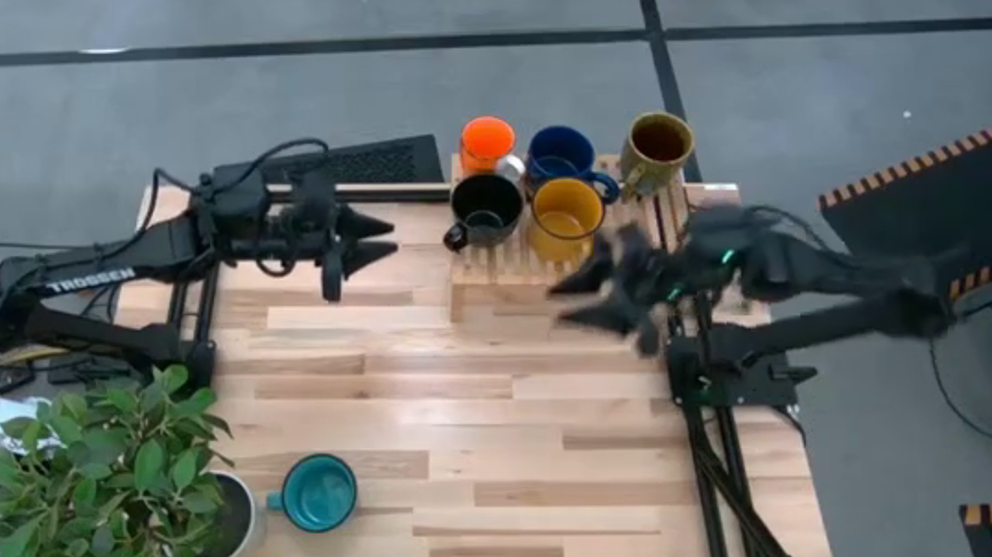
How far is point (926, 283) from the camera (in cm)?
67.3
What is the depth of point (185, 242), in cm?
68.3
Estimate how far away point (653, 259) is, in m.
0.619
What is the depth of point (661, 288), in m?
0.669
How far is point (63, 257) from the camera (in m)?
0.666
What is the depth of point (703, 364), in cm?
91.6
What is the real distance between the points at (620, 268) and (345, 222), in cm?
35.0
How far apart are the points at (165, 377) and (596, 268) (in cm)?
67.1
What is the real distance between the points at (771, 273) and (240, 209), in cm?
58.7
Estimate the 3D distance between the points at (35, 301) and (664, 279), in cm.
71.3
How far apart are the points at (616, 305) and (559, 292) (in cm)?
9.0
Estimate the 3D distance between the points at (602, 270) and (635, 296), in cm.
6.2
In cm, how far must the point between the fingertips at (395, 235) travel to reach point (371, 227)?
3.5
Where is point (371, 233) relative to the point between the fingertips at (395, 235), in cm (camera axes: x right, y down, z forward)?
-3.3, -0.4, 1.5
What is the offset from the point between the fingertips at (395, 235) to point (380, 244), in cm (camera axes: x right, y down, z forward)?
-1.7, 1.4, -3.0
